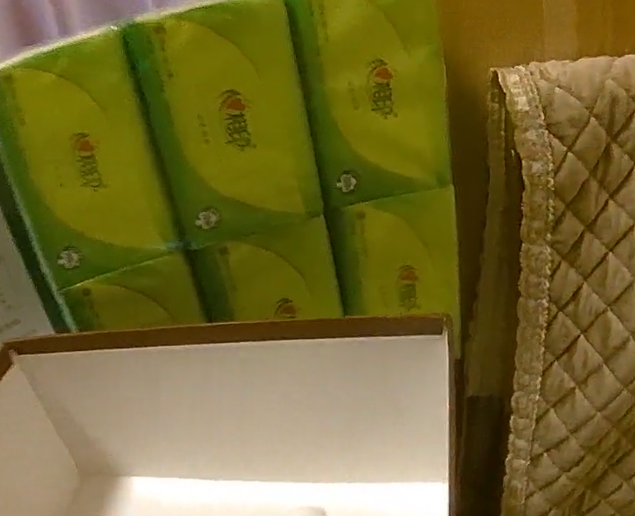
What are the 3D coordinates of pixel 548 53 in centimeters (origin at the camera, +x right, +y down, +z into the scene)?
(16.4, -15.5, 41.2)

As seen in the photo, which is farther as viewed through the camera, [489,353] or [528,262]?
[489,353]

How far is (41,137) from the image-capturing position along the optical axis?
0.300 meters

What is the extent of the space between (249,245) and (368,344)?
103mm

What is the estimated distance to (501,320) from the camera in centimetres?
46.7

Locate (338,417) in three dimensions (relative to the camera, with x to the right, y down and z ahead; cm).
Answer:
(1.1, 8.2, 31.3)

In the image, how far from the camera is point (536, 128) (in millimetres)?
381

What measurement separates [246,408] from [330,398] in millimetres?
47

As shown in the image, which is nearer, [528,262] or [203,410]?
[203,410]

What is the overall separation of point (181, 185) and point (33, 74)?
10.2 cm

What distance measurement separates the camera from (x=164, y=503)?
0.346 m

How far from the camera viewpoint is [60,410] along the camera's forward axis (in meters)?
0.342

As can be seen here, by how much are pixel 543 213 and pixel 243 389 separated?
9.26 inches

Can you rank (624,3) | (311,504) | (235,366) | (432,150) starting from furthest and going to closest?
(624,3) > (432,150) > (311,504) > (235,366)

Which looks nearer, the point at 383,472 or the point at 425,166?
the point at 383,472

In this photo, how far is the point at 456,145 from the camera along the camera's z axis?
0.440 m

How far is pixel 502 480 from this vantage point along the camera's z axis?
50.4 cm

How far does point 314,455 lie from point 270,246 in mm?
121

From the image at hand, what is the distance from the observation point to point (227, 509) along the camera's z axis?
0.336 m

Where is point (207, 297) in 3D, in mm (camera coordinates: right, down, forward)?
(-65, 22, 363)

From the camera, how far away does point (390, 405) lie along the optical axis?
30.5 cm

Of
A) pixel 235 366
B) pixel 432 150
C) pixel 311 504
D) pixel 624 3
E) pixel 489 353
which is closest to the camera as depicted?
pixel 235 366

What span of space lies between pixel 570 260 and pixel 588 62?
0.145 metres
